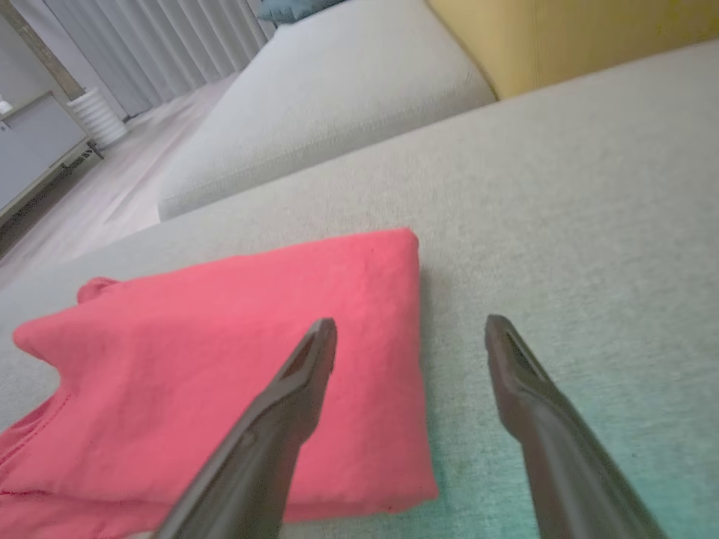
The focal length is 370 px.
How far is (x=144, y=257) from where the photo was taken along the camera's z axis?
353mm

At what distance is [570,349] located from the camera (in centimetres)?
13.3

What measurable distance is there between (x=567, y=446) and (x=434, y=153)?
0.841 feet

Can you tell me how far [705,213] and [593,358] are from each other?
0.315 ft

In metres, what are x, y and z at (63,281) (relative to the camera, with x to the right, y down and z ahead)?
(-0.297, 0.013, 0.400)

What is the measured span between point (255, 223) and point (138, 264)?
0.121 m

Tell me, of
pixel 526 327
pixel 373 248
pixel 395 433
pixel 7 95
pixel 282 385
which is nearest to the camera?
pixel 282 385

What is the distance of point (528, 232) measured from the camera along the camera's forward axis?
0.596 feet

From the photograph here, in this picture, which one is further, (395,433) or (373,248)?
(373,248)

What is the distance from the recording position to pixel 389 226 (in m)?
0.231

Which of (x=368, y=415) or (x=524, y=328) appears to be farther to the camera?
(x=524, y=328)

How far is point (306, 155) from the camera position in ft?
1.789

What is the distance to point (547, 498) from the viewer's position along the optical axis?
0.195 feet

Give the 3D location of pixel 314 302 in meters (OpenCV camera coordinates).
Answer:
(-0.018, 0.014, 0.153)

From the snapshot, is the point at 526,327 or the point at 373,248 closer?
the point at 526,327

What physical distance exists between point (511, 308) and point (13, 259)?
255.7 centimetres

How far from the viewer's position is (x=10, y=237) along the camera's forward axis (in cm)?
231.8

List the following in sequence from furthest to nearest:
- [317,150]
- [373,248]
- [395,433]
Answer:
1. [317,150]
2. [373,248]
3. [395,433]

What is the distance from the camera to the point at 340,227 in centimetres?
25.2

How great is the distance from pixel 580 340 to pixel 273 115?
585 mm

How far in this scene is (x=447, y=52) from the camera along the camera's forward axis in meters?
0.592

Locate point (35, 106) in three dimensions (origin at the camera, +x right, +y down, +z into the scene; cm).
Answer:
(-202.7, -102.0, 254.6)

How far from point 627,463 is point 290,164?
530 mm
